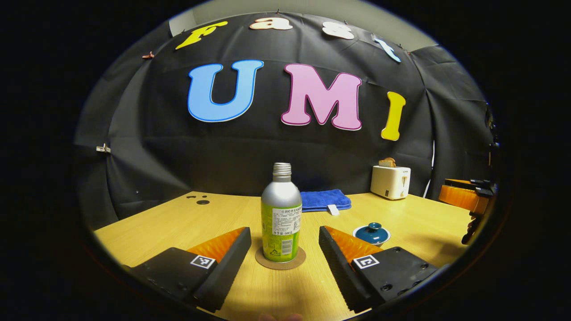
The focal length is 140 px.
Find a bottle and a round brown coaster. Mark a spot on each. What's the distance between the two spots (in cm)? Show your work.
Bottle: at (280, 195), depth ≈ 18.3 cm
Round brown coaster: at (294, 263), depth ≈ 19.2 cm
Difference across the image ≈ 15.3 cm
Depth difference = 19.2 − 18.3 = 0.9 cm
Total distance = √(difference across the image² + depth difference²) = √(15.3² + 0.9²) = 15.3 cm
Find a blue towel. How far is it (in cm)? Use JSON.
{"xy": [316, 199], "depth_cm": 50.9}
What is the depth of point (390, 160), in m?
0.55
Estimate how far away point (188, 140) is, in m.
0.49
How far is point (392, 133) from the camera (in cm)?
55.5
